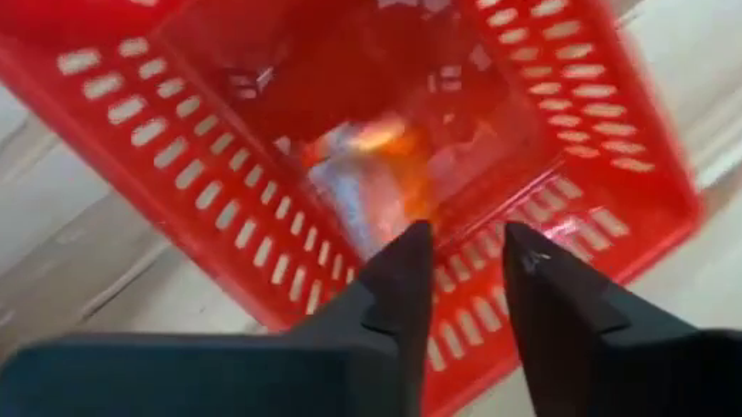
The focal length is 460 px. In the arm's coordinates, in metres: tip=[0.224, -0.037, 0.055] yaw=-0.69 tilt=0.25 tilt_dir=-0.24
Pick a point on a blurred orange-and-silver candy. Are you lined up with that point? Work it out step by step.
Blurred orange-and-silver candy: pixel (375, 161)
Going straight down, the gripper lands at: (421, 177)
Error right in the image ~ -0.017 m
Error up in the image ~ 0.008 m
Image right, in the arm's axes = (cos(yaw), sin(yaw)) = (cos(-0.69), sin(-0.69)) = (0.771, -0.637)
Image up, in the arm's axes = (-sin(yaw), cos(yaw)) = (0.637, 0.771)
Move = error right * image right + error up * image up = -0.017 * (0.771, -0.637) + 0.008 * (0.637, 0.771) = (-0.008, 0.017) m
Target = tip + move = (0.224, -0.037) + (-0.008, 0.017) = (0.216, -0.020) m
Length of the move = sqrt((-0.008)**2 + 0.017**2) = 0.019 m
Lined up (within 0.02 m)? 0.019 < 0.02, so yes
